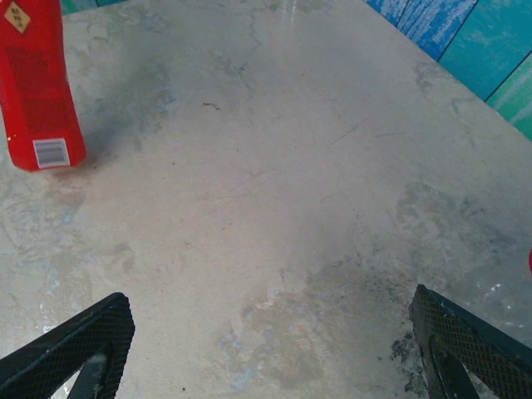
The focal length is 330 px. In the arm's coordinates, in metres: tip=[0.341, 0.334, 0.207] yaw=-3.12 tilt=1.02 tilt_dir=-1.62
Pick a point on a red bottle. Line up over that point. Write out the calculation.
Red bottle: at (45, 139)
Where the gripper would land: (247, 361)
Gap right in the image ≈ -0.184 m
Gap up in the image ≈ 0.169 m
Image right, in the arm's axes = (cos(yaw), sin(yaw)) = (cos(-3.12), sin(-3.12)) = (-1.000, -0.022)
Image up, in the arm's axes = (-sin(yaw), cos(yaw)) = (0.022, -1.000)
Move = gap right × image right + gap up × image up = -0.184 × (-1.000, -0.022) + 0.169 × (0.022, -1.000) = (0.188, -0.165) m
Target = tip + move = (0.341, 0.334) + (0.188, -0.165) = (0.529, 0.169) m
Distance to move = √(0.188² + (-0.165)²) = 0.250 m
Lined up to begin with (within 0.02 m)? 0.250 ≥ 0.02, so no
